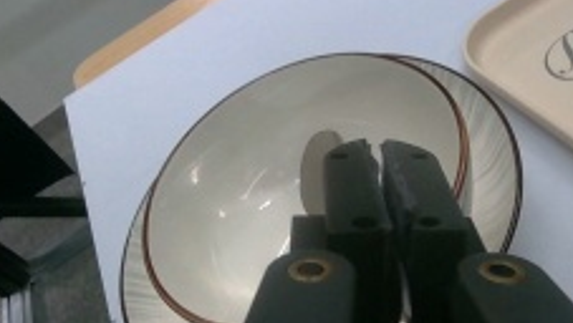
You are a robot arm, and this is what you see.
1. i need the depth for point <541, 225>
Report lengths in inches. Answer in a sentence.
In camera coordinates, point <541, 225> has a depth of 8.4 in.
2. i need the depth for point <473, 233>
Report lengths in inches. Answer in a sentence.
In camera coordinates, point <473, 233> has a depth of 3.5 in.
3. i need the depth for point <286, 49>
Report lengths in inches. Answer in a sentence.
In camera coordinates, point <286, 49> has a depth of 15.2 in.
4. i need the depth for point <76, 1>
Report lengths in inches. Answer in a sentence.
In camera coordinates, point <76, 1> has a depth of 71.0 in.
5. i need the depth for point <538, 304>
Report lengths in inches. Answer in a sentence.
In camera coordinates, point <538, 304> has a depth of 2.6 in.
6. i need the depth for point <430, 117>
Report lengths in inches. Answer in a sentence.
In camera coordinates, point <430, 117> has a depth of 7.6 in.
